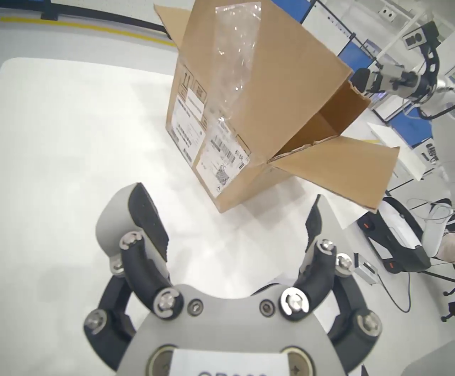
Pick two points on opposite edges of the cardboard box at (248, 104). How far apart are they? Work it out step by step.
True size ≈ 39.2 cm
Edges: (168, 106), (369, 103)
Size in pixels = sqrt((369 - 168)^2 + (106 - 103)^2) = 201 px
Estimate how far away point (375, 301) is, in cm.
130.8
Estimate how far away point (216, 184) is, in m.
0.31
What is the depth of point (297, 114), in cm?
17.5
